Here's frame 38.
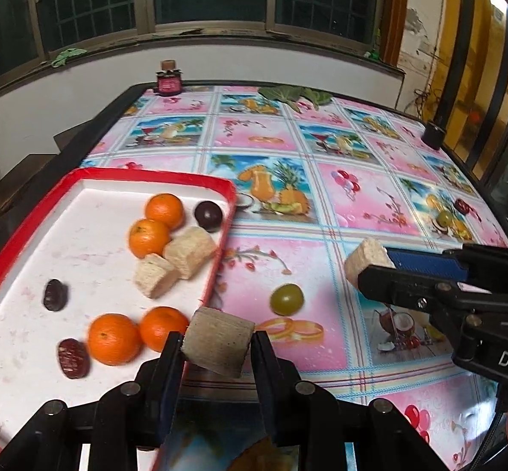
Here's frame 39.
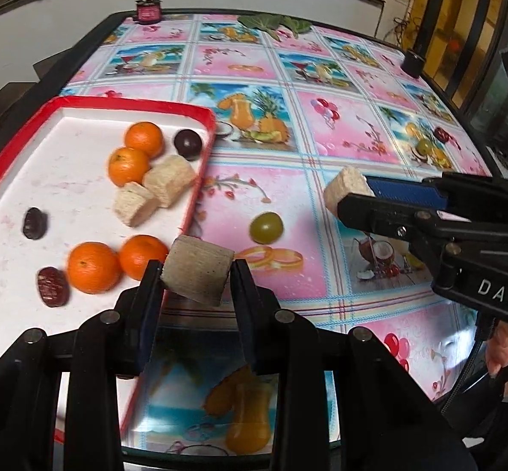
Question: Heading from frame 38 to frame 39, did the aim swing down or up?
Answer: down

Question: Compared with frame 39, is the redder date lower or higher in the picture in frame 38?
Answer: lower

